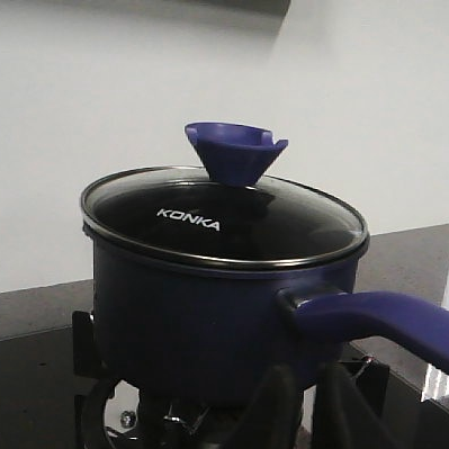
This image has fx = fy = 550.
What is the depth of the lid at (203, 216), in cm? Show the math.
Physical size ≈ 15.8 cm
Edges: (81, 202), (367, 236)
Size in pixels = √((367 - 81)² + (236 - 202)²) = 288 px
Depth = focal length · physical size / size in pixels = 550 · 15.8 / 288 = 30.2 cm
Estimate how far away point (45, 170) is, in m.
0.512
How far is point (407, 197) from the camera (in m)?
0.832
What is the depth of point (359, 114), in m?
0.720
